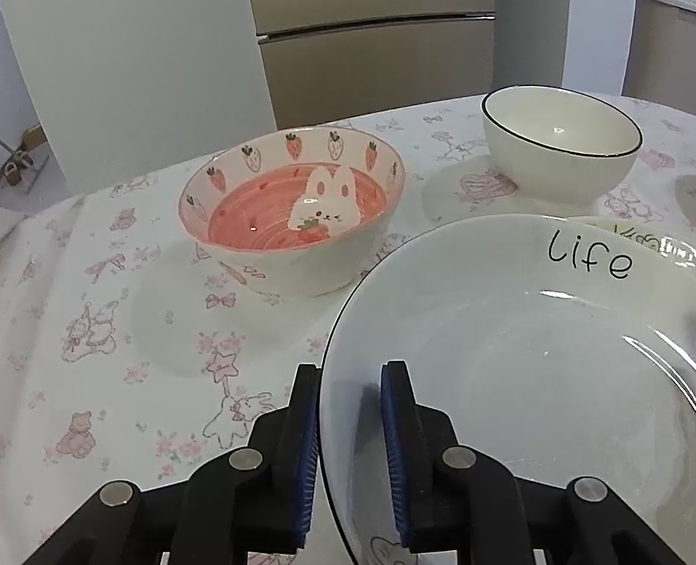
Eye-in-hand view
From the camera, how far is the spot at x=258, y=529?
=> 6.8 centimetres
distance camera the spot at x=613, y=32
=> 86.1 centimetres
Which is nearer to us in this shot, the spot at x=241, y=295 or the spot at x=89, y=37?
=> the spot at x=241, y=295
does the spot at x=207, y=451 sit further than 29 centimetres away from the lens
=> nope
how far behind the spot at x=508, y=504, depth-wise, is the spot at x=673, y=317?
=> 10.2 centimetres
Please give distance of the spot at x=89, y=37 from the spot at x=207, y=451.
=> 148.4 centimetres
